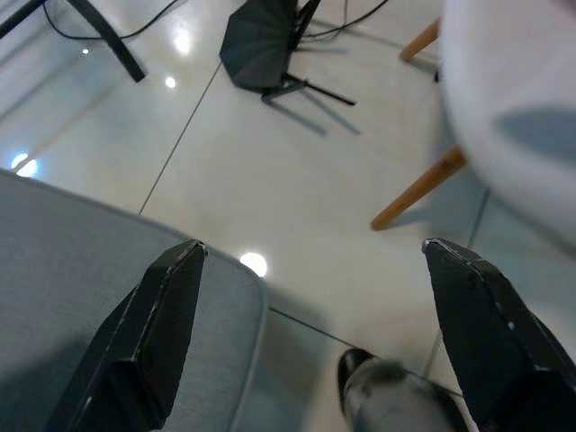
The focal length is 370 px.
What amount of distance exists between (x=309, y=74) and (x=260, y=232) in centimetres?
37.2

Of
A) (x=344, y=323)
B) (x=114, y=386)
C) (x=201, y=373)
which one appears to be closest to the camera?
(x=114, y=386)

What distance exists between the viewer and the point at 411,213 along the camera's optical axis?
709mm

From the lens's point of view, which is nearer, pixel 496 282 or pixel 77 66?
pixel 496 282

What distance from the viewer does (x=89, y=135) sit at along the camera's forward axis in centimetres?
82.4

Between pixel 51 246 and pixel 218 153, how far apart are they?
1.699 feet

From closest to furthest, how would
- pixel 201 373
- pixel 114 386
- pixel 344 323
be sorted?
1. pixel 114 386
2. pixel 201 373
3. pixel 344 323

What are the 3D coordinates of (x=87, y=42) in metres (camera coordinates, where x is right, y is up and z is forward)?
(-0.486, 0.416, 0.870)

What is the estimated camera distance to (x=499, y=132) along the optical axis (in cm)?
28.5

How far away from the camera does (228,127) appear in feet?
2.643

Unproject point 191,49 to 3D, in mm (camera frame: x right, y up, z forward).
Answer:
(-232, 389, 847)

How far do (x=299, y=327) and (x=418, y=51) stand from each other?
0.623 metres

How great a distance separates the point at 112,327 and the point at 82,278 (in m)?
0.264

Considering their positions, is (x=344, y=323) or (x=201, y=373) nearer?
(x=201, y=373)

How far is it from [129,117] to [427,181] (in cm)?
65.3

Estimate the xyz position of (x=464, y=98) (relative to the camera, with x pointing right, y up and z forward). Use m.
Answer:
(0.144, 0.098, 0.304)

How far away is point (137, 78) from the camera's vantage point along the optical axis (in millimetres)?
838

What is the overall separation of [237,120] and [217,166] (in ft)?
0.369

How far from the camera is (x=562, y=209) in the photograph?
273mm

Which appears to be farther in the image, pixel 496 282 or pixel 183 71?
pixel 183 71

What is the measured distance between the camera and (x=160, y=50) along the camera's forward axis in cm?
85.2

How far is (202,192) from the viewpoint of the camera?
0.780m

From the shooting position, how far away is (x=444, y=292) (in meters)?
0.099
